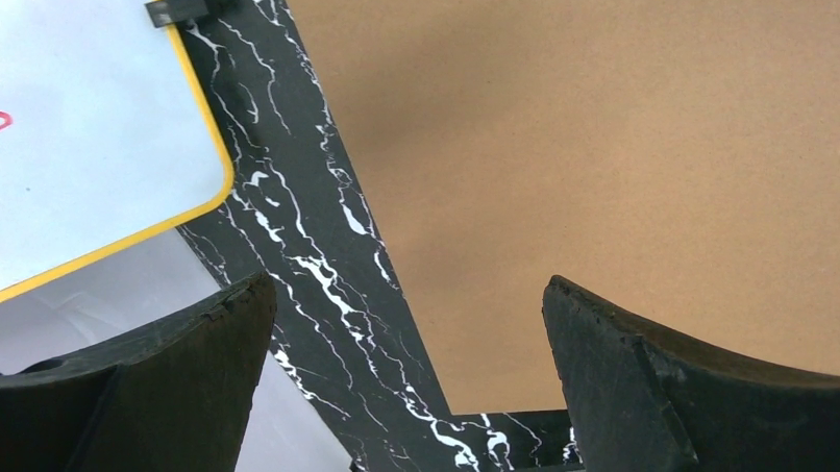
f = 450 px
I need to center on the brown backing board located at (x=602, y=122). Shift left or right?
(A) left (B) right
B
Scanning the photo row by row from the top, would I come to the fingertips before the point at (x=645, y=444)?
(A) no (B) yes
B
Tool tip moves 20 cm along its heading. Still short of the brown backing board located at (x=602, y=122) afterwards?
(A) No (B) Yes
A
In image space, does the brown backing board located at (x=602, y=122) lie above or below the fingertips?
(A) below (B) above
B
